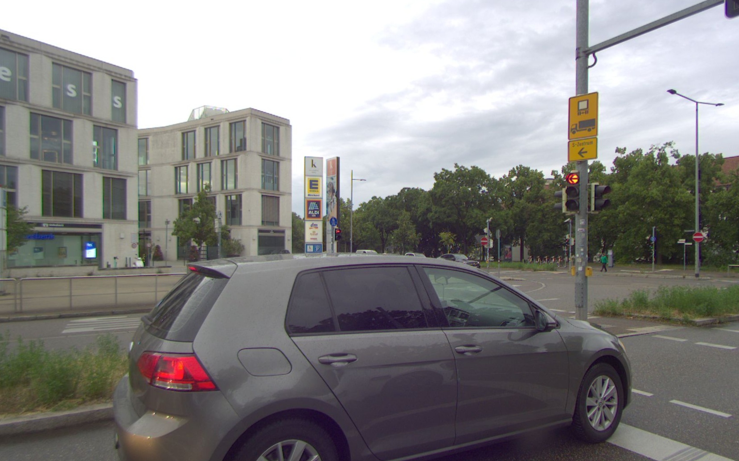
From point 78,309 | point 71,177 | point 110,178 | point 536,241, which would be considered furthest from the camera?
point 536,241

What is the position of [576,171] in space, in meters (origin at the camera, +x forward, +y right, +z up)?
(56.25, 26.33, 7.26)

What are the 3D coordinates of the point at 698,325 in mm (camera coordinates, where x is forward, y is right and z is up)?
(9805, 7363, -2059)

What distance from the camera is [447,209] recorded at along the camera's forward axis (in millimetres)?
60223

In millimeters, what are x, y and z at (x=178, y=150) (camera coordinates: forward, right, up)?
(54324, -23533, 9519)

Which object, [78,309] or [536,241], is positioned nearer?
[78,309]

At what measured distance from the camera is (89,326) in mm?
9332

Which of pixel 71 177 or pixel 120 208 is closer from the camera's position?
pixel 71 177

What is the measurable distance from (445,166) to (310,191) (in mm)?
29922

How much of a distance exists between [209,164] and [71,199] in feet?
59.4

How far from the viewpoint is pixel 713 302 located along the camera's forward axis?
412 inches

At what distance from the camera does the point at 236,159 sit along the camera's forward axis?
1934 inches

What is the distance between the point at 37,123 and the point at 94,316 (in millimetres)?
29729

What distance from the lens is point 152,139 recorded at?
5632cm

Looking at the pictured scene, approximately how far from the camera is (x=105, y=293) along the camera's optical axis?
15.4 m

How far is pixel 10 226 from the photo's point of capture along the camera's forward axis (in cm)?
2315

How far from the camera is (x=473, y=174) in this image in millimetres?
60962

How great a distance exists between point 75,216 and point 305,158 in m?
18.8

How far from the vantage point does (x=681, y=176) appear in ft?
177

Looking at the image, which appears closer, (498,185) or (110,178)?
(110,178)

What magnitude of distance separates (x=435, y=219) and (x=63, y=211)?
2088 inches

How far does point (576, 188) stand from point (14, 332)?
56.8 metres

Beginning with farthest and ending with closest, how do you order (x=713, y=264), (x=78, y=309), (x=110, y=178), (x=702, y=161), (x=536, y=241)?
(x=536, y=241) → (x=702, y=161) → (x=713, y=264) → (x=110, y=178) → (x=78, y=309)
